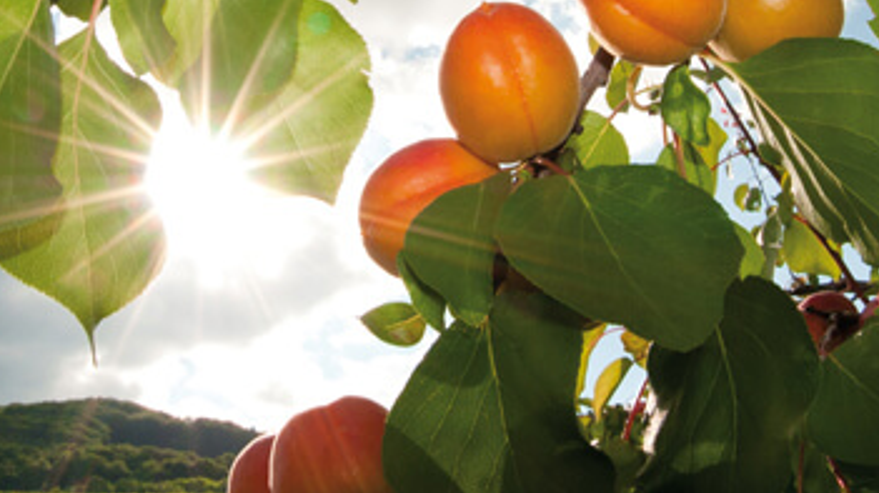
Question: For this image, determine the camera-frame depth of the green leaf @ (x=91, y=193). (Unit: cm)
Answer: 40.9cm

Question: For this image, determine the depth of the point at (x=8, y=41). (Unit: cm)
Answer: 41.3cm

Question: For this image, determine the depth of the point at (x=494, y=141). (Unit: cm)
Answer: 38.6cm

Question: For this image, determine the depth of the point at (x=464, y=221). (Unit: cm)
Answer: 35.4cm

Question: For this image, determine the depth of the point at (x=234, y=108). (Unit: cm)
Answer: 41.5cm

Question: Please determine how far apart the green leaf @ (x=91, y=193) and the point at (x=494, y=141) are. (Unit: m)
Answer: 0.121m

